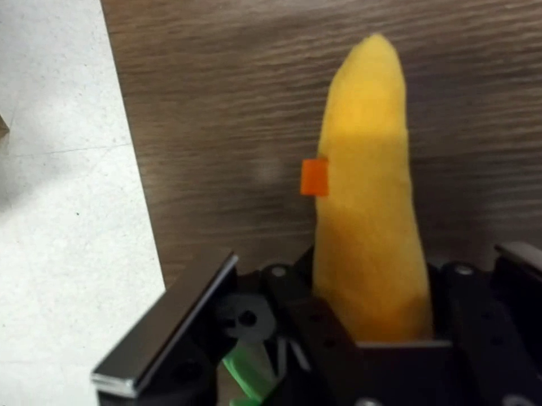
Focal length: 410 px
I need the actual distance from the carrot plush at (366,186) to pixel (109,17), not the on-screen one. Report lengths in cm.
Approx. 11.7 centimetres
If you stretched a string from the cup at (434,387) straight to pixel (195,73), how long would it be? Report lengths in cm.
Not found
